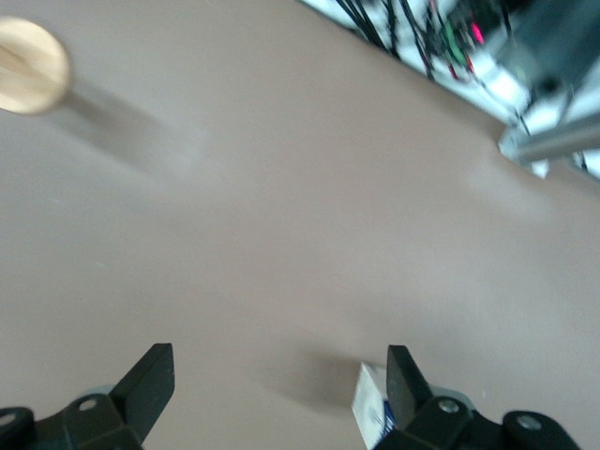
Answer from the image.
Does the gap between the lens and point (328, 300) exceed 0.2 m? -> yes
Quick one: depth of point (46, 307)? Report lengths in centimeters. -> 50 cm
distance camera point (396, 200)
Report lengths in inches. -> 21 in
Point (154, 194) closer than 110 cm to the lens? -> yes
